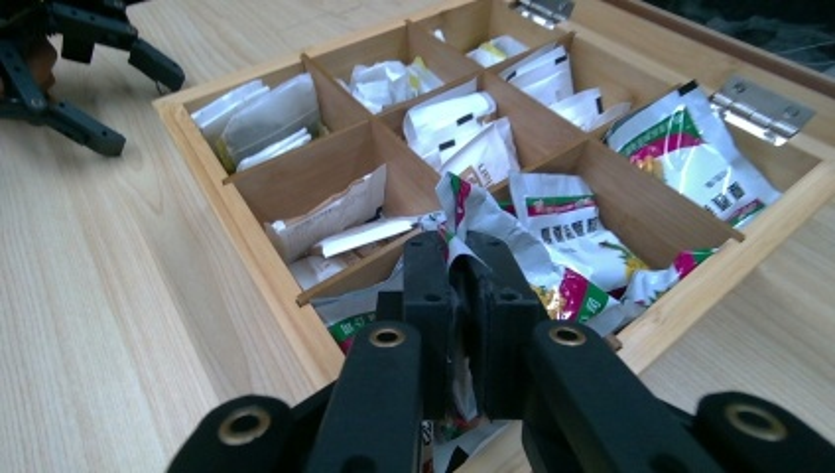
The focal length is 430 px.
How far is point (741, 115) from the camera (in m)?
0.201
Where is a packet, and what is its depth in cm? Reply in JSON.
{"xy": [674, 138], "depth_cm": 20.5}
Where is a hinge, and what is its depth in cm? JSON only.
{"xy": [769, 115], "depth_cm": 19.7}
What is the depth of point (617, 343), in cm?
12.1
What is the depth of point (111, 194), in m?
0.277
